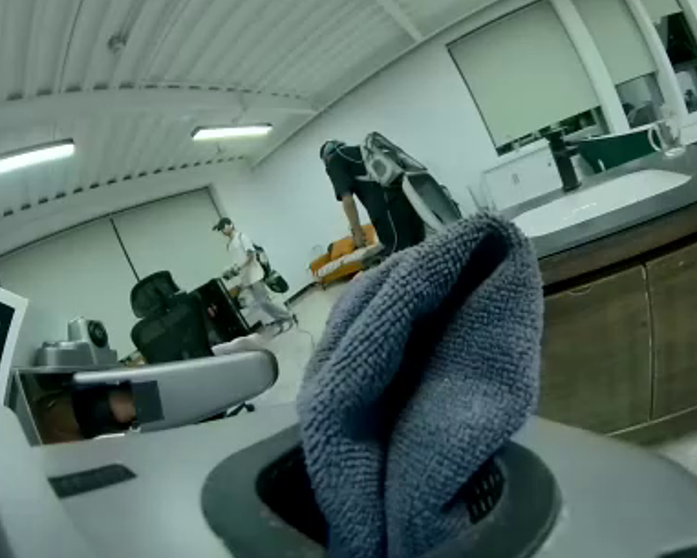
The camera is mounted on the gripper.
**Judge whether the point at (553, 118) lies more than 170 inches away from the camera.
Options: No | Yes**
No

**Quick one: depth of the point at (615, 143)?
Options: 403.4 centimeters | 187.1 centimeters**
187.1 centimeters

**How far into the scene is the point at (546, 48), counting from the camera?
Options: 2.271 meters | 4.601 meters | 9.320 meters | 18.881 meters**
2.271 meters

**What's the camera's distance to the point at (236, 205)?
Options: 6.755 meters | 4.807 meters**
4.807 meters

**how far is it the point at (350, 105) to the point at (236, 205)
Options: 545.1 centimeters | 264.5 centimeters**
264.5 centimeters

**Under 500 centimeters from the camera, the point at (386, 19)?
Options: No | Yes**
Yes

